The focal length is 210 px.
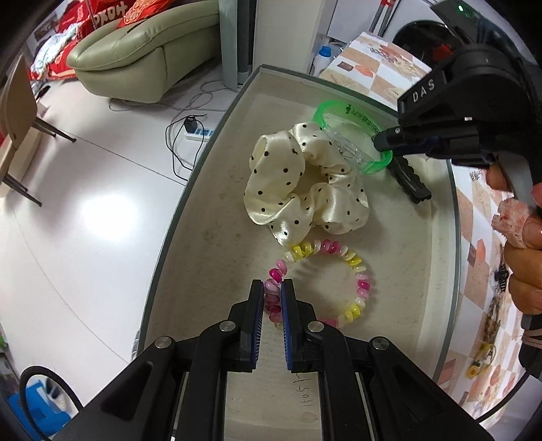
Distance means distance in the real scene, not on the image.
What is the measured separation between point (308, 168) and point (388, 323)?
0.432 feet

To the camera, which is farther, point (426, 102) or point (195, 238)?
point (195, 238)

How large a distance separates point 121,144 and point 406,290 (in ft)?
3.775

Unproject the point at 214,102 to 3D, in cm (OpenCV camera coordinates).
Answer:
(-28.6, -63.4, 85.5)

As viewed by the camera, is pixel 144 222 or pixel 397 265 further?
pixel 144 222

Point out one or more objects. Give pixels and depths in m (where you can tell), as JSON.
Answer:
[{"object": "tray", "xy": [203, 190], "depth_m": 0.131}, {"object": "coil band", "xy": [325, 281]}, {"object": "scrunchie", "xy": [305, 183], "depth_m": 0.133}]

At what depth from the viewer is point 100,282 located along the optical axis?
61.1cm

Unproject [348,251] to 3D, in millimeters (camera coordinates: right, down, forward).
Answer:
(53, 14, 141)

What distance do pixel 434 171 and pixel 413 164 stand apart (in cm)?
2.8

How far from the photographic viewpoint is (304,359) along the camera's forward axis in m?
0.061

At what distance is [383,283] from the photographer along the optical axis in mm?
141

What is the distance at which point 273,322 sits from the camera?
0.124 metres

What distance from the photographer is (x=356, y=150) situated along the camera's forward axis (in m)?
0.144

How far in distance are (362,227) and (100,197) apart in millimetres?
1010

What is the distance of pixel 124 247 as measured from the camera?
658 mm

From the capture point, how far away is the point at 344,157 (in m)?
0.145

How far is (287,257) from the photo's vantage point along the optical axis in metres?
0.134

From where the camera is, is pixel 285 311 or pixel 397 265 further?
pixel 397 265
